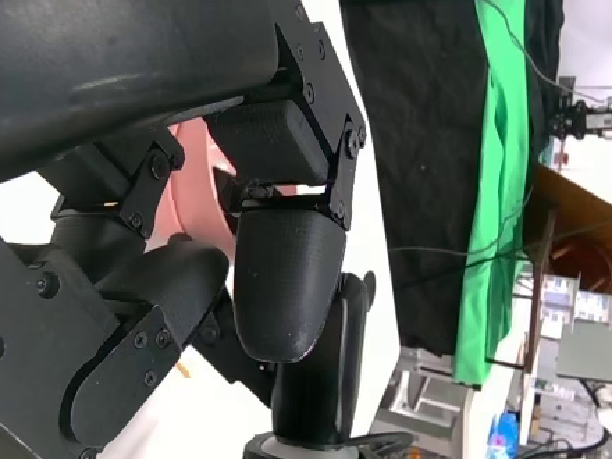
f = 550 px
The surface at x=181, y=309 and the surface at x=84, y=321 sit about 1.0 inches from each other.
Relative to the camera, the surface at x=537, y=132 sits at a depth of 45.5 inches.
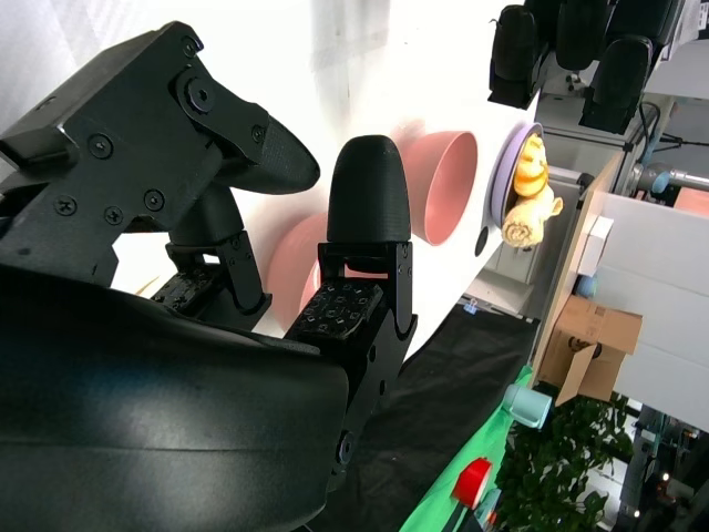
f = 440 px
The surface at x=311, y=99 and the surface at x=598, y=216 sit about 69.0 inches from each other.
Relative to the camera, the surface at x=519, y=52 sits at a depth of 9.3 inches.
